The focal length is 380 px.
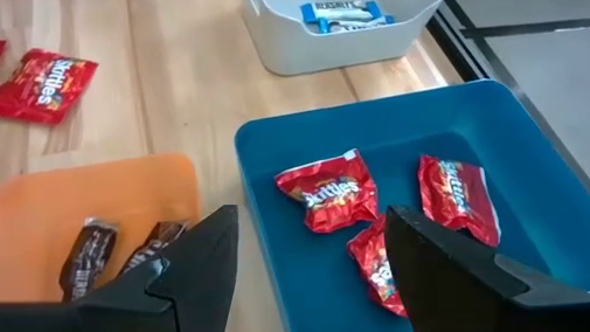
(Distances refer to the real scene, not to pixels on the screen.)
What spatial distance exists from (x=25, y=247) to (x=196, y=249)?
24.5cm

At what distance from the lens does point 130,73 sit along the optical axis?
0.375 m

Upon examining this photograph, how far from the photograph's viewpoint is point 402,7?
17.53 inches

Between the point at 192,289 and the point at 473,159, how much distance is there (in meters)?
0.370

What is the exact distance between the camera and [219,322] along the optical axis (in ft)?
0.270

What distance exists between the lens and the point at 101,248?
0.268 m

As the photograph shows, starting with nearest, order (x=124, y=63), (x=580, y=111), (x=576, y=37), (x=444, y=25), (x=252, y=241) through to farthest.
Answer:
(x=252, y=241) < (x=124, y=63) < (x=444, y=25) < (x=580, y=111) < (x=576, y=37)

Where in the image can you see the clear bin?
(299,47)

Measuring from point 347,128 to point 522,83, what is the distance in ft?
5.649

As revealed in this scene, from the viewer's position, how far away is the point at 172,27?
0.416 metres

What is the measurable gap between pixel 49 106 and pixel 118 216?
0.129 m

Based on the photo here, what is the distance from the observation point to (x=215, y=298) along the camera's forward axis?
7.9cm

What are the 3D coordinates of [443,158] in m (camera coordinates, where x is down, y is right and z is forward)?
(-0.008, 0.144, 0.374)

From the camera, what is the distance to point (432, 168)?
0.351 metres

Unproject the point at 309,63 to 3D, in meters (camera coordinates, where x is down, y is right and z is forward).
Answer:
(-0.105, 0.014, 0.392)

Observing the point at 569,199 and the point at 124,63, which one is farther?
the point at 124,63

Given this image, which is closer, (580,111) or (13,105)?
(13,105)

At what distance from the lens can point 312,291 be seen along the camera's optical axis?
293 millimetres
